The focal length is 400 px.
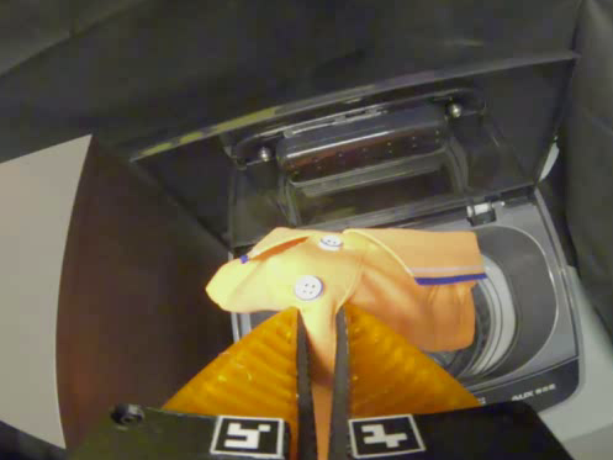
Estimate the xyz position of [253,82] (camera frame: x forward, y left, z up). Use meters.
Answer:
(0.737, 0.110, 0.334)

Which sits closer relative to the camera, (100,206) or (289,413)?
(289,413)

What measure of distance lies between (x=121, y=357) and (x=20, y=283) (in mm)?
107

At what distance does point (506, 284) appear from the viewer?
46.1cm

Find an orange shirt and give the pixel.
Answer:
(378, 283)

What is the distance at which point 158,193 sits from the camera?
39.2cm

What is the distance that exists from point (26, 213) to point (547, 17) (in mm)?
824

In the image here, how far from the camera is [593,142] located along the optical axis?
2.019ft

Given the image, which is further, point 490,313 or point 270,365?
point 490,313

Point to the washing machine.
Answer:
(555, 343)

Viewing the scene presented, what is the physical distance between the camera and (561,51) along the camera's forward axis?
0.225 metres

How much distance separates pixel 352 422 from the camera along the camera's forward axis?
77mm

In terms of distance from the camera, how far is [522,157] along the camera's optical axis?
1.139 ft

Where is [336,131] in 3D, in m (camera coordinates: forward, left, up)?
(0.288, -0.022, 0.084)

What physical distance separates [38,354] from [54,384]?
3.1cm

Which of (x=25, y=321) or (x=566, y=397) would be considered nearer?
(x=25, y=321)

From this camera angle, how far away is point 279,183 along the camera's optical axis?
0.361m

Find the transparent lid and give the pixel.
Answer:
(378,160)

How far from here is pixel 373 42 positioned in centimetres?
69.3

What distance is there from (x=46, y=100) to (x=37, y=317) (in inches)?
23.36
